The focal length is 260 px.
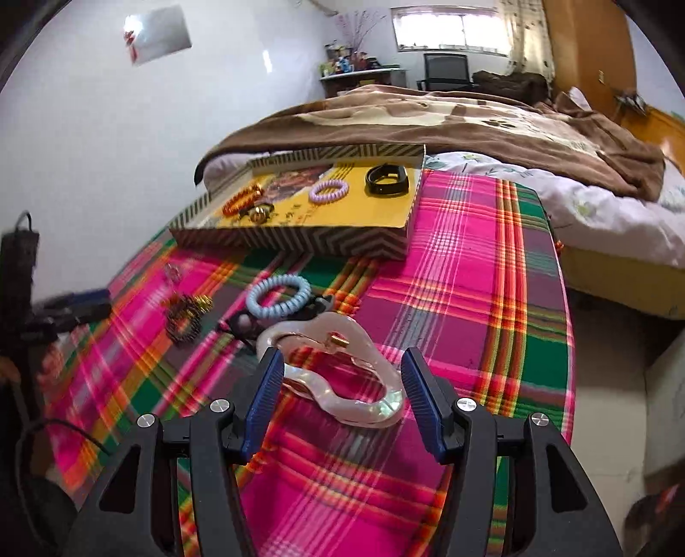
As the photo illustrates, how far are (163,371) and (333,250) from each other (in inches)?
7.59

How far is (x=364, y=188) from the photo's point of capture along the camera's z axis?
12.86 inches

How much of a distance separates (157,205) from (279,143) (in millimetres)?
964

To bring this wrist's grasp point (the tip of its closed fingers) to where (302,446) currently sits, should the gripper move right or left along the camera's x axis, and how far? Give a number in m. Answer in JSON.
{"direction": "left", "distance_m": 0.023}

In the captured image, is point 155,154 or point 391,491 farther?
point 155,154

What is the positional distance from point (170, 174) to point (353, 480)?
1.628 meters

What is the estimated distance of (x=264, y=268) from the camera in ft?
0.836

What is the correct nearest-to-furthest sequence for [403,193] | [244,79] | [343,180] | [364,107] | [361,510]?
[361,510] < [403,193] < [343,180] < [364,107] < [244,79]

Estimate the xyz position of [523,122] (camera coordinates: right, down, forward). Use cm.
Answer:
(76.1, -68.6, 73.4)

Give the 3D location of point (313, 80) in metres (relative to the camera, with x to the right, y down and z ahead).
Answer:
(-0.256, -1.937, 1.902)

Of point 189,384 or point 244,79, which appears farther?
point 244,79

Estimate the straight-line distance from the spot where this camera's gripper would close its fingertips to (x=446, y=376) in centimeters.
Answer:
6.9

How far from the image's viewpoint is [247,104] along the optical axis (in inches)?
57.23

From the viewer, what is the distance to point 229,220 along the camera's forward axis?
34.1cm

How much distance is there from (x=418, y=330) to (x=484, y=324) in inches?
1.93

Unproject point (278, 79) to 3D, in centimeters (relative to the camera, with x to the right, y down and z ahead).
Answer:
(-49.4, -166.8, 158.4)

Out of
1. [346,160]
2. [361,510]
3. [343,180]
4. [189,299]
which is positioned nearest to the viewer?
[361,510]

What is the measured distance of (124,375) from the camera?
186 millimetres

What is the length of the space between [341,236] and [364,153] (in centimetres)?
23.1

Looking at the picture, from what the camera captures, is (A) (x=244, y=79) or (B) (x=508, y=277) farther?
(A) (x=244, y=79)

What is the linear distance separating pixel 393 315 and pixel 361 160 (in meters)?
0.299

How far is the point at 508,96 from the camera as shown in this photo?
133.5cm

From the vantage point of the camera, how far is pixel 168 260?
1.036 ft

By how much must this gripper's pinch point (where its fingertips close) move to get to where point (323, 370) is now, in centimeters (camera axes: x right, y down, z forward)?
(-1.2, 1.8, 3.7)

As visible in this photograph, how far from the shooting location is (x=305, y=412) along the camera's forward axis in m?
0.148

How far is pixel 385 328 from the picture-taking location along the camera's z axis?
18.0 centimetres

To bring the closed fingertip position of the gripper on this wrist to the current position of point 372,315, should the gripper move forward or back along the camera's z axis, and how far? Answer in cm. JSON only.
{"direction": "forward", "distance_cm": 6.2}
